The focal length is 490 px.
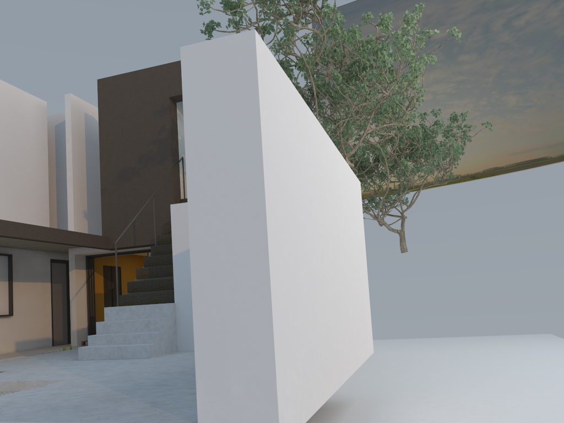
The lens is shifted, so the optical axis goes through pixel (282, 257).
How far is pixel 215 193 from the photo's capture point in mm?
2822

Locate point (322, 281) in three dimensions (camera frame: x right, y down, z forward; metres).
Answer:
(0.33, 0.19, 3.94)

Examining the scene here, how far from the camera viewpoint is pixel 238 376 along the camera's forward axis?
2707 millimetres

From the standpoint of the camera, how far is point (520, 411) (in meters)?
5.54

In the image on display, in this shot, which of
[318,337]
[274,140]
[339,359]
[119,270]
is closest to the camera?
[274,140]

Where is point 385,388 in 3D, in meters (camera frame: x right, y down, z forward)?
(1.57, 1.98, 7.34)

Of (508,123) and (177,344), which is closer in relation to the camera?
(177,344)

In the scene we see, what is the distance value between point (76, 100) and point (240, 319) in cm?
1065

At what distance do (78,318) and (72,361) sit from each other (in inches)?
172

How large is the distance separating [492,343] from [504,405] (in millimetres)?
6972

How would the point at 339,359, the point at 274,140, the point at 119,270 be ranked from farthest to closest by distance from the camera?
the point at 119,270 → the point at 339,359 → the point at 274,140

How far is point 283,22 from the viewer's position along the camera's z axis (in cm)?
824

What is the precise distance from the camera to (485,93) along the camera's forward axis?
60.2 ft

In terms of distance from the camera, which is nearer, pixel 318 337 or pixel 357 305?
pixel 318 337

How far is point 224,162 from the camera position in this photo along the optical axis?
2.81 meters

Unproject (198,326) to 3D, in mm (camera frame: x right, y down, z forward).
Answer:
(-484, 397, 2800)

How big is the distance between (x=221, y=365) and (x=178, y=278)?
15.7 feet

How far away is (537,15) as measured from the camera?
1716 cm

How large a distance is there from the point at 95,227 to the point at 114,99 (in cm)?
307

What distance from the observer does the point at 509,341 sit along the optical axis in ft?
41.1

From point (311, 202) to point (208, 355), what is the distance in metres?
1.57

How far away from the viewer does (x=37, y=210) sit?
11.1 m

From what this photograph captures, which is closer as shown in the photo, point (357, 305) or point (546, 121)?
point (357, 305)
